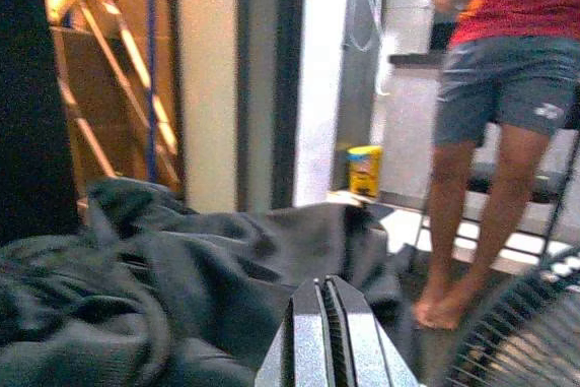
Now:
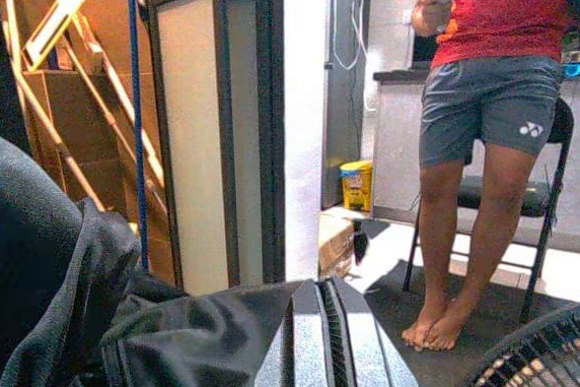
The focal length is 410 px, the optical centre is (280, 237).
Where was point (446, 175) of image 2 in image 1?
[458, 156]
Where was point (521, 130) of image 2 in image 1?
[537, 111]
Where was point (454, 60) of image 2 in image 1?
[474, 38]
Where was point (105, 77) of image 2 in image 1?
[121, 41]
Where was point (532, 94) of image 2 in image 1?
[551, 75]
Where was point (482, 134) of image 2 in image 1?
[497, 115]
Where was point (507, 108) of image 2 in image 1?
[525, 88]
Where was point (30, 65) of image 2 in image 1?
hidden
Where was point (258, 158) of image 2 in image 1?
[271, 127]
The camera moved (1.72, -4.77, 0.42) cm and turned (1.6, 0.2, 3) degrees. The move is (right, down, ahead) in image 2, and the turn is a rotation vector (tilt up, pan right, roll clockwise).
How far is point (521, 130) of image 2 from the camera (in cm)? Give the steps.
Match in image 1: (537, 111)
Lens distortion: small
Without the rotation = (537, 111) rotated by (-1.6, -0.2, -3) degrees = (526, 111)
Shift in y = 111 − 130 = -19 px
Pixels from centre = 111 − 237 = -126 px
Depth = (focal length × move down − pixels from centre × move ahead) ÷ shift = (410 × (-4.77) − (-126) × 0.42) ÷ (-19) = (-1955.7 − (-52.92)) ÷ (-19) = -1902.78 ÷ (-19) = 100.1 cm
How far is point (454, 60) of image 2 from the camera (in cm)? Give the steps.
Match in image 1: (474, 38)
Lens distortion: small
Without the rotation = (474, 38) rotated by (-1.6, -0.2, -3) degrees = (459, 43)
Shift in y = 43 − 60 = -17 px
Pixels from centre = 43 − 237 = -194 px
Depth = (focal length × move down − pixels from centre × move ahead) ÷ shift = (410 × (-4.77) − (-194) × 0.42) ÷ (-17) = (-1955.7 − (-81.48)) ÷ (-17) = -1874.22 ÷ (-17) = 110.2 cm
